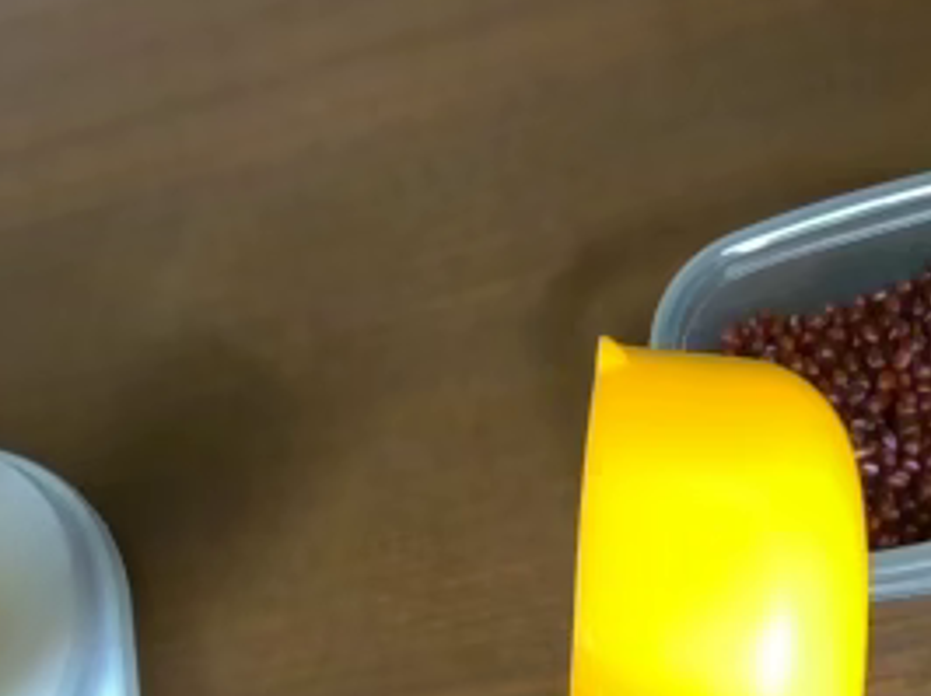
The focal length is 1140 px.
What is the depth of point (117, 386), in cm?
44.3
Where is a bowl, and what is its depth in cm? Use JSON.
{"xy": [848, 246], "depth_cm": 34.8}
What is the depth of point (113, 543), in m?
0.401
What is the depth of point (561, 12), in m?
0.479
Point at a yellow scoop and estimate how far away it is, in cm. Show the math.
Location: (722, 519)
Endpoints: (578, 609), (865, 625)
Apparent span = sqrt((865 - 578)^2 + (625 - 609)^2) = 287 px
Actual span ≈ 2.6 cm
Depth = focal length * actual span / apparent span = 1140 * 2.6 / 287 = 10.3 cm
